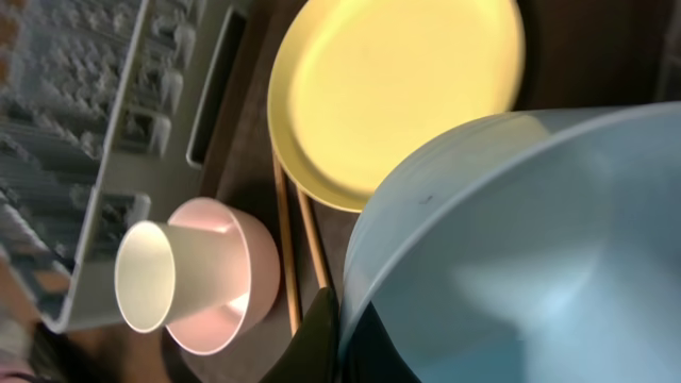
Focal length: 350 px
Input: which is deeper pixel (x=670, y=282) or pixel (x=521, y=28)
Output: Pixel (x=521, y=28)
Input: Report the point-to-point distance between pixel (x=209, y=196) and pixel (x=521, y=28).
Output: 11.4 inches
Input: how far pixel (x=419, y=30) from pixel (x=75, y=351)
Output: 22.9 inches
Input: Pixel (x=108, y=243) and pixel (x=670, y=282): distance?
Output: 14.1 inches
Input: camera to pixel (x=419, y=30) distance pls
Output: 9.3 inches
